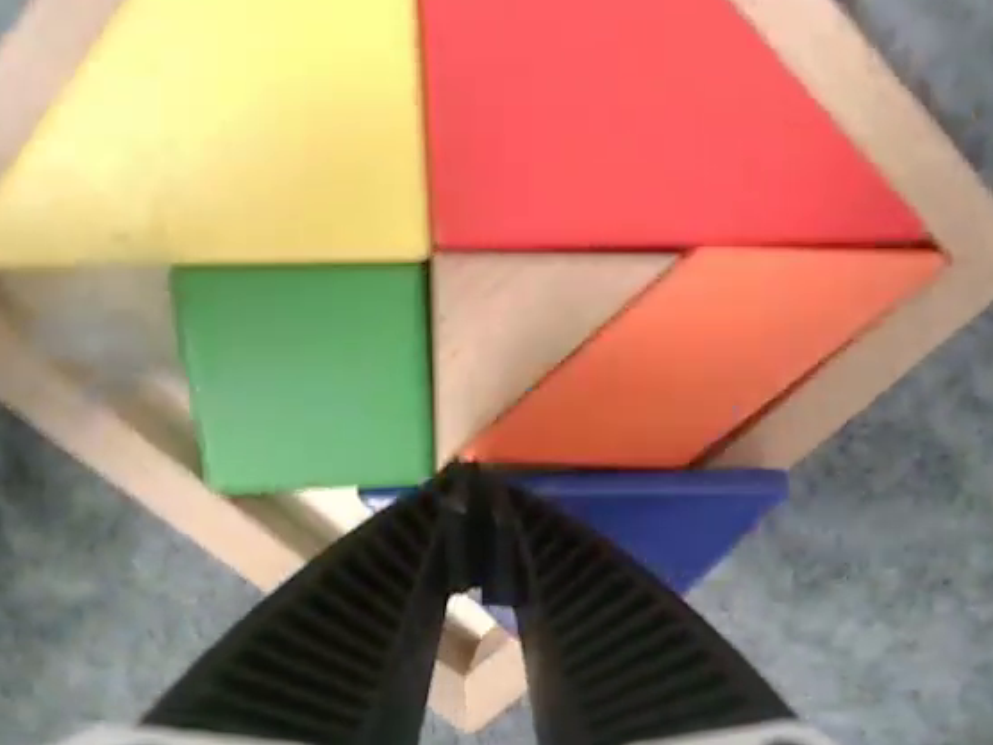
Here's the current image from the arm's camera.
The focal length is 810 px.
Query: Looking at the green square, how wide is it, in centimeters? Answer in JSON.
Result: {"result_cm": 3.6}
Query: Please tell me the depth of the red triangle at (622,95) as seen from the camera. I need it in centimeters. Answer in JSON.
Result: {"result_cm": 10.5}
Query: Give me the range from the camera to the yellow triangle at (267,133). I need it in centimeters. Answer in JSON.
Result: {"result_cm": 10.8}
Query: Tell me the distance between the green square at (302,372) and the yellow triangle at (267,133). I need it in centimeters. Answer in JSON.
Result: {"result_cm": 3.4}
